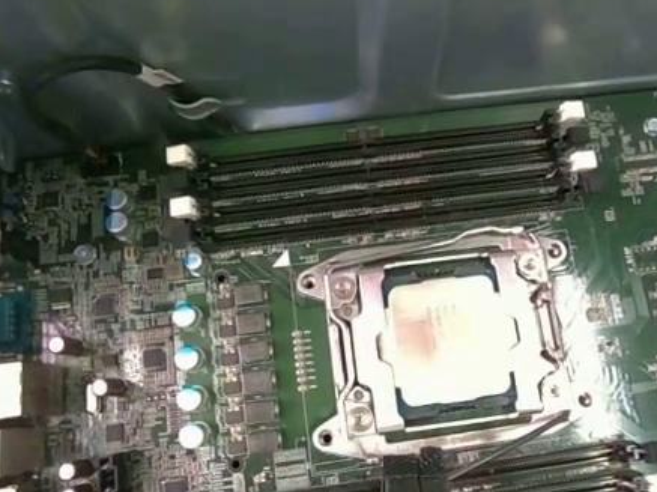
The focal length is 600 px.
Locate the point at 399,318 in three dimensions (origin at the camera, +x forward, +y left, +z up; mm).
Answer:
(212, -25, -26)

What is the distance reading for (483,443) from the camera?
0.20 metres

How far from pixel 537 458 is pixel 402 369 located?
0.06m

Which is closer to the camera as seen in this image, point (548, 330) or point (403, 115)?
point (548, 330)

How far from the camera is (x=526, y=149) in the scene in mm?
228

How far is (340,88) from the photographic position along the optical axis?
0.22m

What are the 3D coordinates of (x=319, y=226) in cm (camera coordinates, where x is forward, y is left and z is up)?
(22.6, 0.3, 0.7)

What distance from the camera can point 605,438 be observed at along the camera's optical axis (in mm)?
204

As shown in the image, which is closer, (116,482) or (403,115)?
(116,482)

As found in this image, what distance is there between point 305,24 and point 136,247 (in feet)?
0.35

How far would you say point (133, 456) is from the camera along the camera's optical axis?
0.696 feet

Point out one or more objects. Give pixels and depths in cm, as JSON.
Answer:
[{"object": "cpu cover", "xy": [355, 333], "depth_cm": 21.4}, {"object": "thin locking lever", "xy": [552, 322], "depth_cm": 21.1}]

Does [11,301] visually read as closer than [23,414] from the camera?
No

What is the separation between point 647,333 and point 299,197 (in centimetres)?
14.0

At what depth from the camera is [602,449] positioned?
20.2cm

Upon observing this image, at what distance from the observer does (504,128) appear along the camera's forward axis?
9.11 inches

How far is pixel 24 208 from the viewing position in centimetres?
23.6

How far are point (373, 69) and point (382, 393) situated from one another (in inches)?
4.45
